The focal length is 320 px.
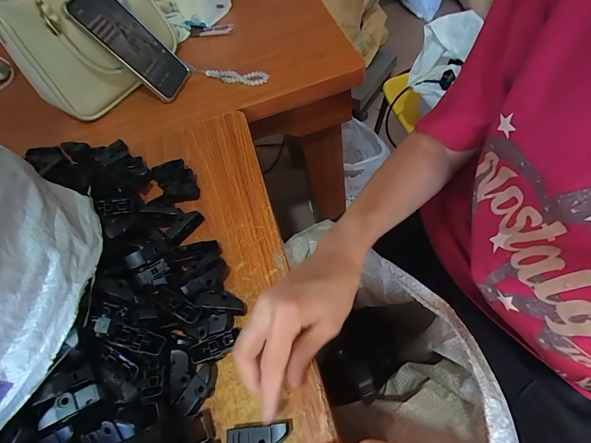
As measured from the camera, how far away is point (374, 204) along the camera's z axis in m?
0.30

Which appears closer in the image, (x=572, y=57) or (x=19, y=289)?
(x=572, y=57)

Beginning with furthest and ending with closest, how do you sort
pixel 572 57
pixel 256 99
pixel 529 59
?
pixel 256 99, pixel 529 59, pixel 572 57

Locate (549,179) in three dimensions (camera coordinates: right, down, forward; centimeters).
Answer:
(17.5, -2.9, 22.1)

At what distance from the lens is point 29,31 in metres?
0.42

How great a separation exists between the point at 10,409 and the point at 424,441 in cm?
37.4

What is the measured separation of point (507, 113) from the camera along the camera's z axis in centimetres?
24.1

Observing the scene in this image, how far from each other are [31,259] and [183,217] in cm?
14.9

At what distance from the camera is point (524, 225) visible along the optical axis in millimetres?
261

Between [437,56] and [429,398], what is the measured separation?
0.67 meters

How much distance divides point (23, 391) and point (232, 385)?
155 mm

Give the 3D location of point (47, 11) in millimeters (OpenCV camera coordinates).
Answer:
(-322, -272, 416)

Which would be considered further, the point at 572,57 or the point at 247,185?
the point at 247,185

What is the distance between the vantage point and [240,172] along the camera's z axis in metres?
0.42

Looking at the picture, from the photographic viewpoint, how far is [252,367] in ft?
0.81

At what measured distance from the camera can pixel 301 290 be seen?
23.8 centimetres

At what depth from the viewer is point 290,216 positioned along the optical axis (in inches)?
41.69

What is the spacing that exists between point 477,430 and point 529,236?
217 mm

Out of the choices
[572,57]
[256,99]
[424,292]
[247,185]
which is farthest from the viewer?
[256,99]

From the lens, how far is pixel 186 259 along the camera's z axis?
0.34 metres

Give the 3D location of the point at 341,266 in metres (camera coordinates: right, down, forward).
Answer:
(0.036, 0.035, 0.249)

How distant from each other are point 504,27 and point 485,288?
0.21 meters

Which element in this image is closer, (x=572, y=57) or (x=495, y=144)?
(x=572, y=57)
